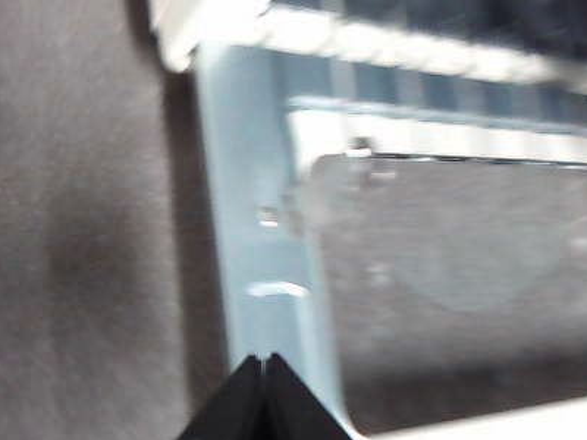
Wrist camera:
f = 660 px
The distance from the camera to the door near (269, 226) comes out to 200 millimetres.
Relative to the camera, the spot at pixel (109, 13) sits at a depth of 243 millimetres.
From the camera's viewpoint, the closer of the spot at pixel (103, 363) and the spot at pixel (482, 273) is the spot at pixel (103, 363).
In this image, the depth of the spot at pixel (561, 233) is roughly 329 millimetres.
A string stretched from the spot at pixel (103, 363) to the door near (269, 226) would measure 67 millimetres.
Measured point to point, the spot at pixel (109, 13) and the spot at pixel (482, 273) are 188 millimetres apart.
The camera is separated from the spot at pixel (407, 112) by 247 millimetres.
